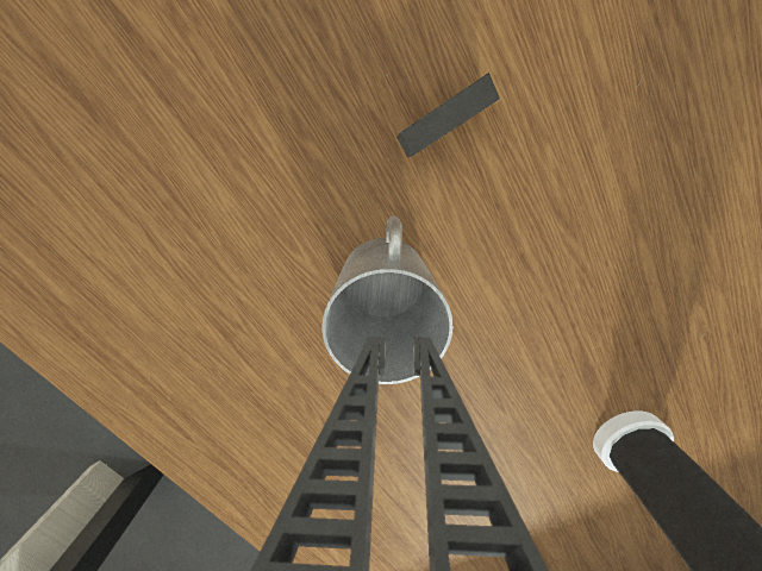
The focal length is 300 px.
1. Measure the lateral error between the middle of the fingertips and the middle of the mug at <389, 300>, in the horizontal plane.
4 centimeters
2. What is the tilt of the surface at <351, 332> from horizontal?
89°
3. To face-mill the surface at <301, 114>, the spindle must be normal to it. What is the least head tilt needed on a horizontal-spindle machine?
90°
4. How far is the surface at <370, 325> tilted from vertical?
2°
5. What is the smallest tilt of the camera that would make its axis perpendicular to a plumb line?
69°
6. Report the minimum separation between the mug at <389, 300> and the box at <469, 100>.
5 centimeters
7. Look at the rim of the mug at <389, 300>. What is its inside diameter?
9 centimeters
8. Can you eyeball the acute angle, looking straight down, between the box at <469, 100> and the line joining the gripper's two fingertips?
30°
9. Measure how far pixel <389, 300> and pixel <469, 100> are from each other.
19 centimeters
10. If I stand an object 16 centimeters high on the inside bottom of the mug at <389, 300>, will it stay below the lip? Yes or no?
No
